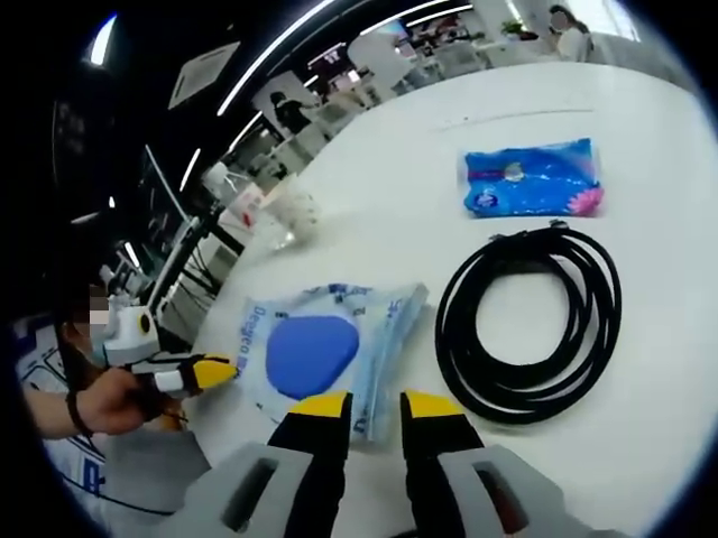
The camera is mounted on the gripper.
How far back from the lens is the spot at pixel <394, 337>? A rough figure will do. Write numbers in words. Fourteen centimetres
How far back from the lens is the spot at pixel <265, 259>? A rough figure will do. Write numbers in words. Forty centimetres
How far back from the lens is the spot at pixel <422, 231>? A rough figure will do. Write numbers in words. Twenty-one centimetres
